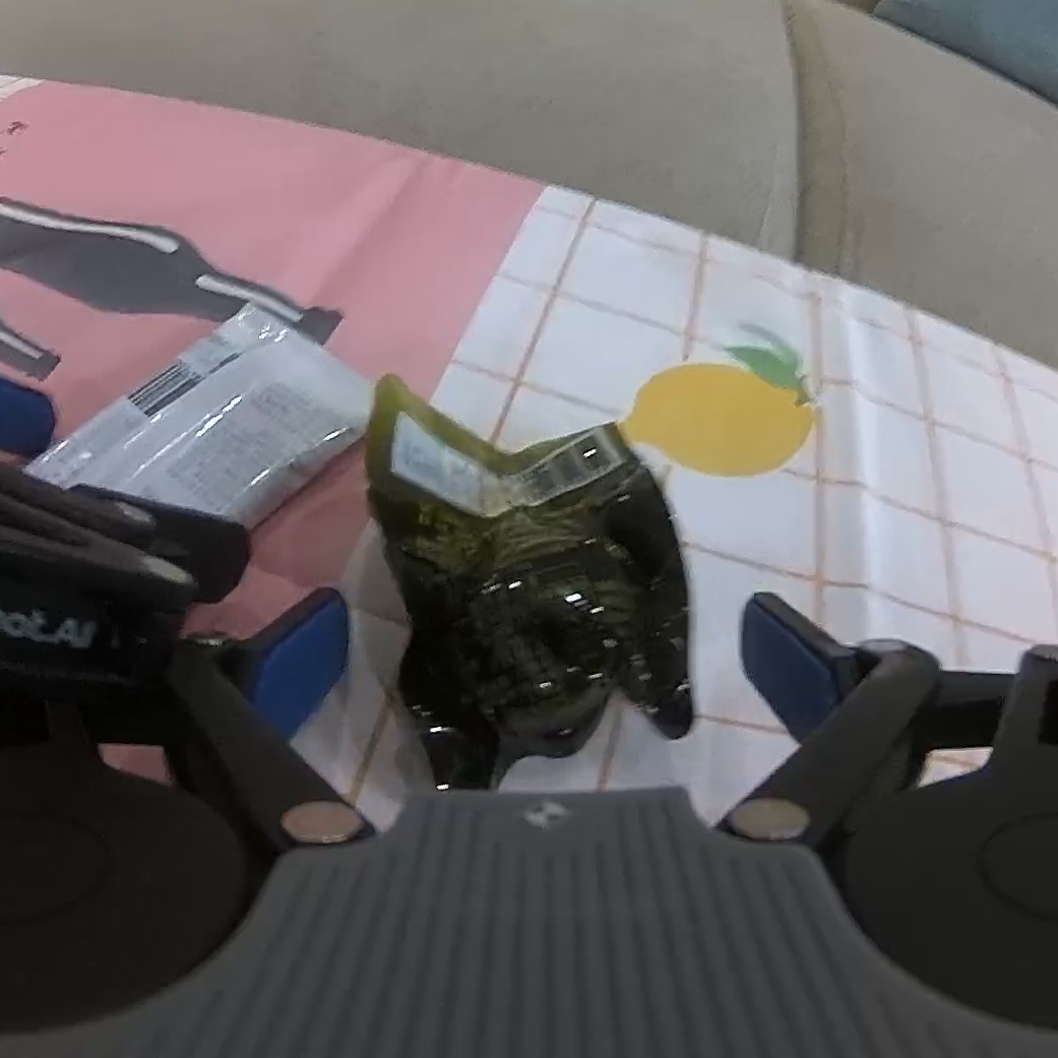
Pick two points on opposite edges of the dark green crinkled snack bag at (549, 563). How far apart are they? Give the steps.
Physical span: about 4.9 cm
Edge pixels: (399, 587), (677, 543)
Apparent span = sqrt((677 - 399)^2 + (587 - 543)^2) = 281 px
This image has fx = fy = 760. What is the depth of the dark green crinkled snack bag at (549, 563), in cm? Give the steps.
Depth = focal length * physical span / apparent span = 760 * 4.9 / 281 = 13.3 cm
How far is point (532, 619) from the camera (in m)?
0.127
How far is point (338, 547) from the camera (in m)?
0.177
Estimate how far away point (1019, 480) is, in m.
0.247
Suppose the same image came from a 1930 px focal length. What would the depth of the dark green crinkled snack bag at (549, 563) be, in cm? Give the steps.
Depth = focal length * physical span / apparent span = 1930 * 4.9 / 281 = 33.7 cm
